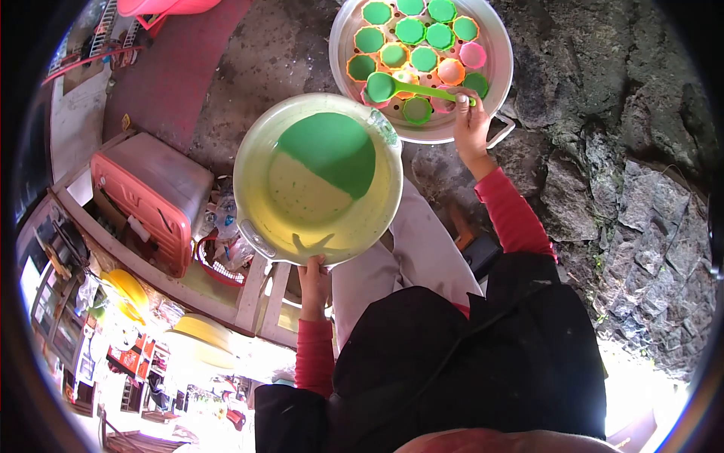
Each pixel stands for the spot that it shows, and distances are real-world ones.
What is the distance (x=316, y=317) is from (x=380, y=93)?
448 mm

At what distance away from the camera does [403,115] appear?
1.632 feet

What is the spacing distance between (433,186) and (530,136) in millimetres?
558

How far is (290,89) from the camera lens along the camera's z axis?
80.7 cm

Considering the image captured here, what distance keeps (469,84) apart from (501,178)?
0.263m

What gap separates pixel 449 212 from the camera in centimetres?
112.9

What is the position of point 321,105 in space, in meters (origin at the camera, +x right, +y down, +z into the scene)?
(-0.093, -0.208, 0.386)

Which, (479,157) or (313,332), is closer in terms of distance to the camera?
(479,157)

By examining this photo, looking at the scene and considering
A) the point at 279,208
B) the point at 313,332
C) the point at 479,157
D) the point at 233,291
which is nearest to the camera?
the point at 479,157

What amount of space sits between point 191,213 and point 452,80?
0.993 metres

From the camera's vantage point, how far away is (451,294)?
1.448 feet

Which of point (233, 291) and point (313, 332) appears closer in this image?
point (313, 332)

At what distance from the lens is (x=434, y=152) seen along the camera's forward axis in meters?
1.021

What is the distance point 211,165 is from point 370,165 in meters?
0.941

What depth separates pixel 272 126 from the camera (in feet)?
1.229

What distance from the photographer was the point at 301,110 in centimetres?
38.4

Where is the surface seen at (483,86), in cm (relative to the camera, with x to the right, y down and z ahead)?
(26.8, -31.7, 44.6)

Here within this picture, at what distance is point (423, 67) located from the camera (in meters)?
0.417

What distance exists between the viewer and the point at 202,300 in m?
0.580

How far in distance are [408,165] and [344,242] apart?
712 millimetres

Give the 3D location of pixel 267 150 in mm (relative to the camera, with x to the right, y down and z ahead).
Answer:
(-208, -136, 416)

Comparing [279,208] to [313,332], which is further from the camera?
[279,208]

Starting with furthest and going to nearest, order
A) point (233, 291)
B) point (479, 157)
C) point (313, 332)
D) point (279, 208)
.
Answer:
point (233, 291) → point (279, 208) → point (313, 332) → point (479, 157)
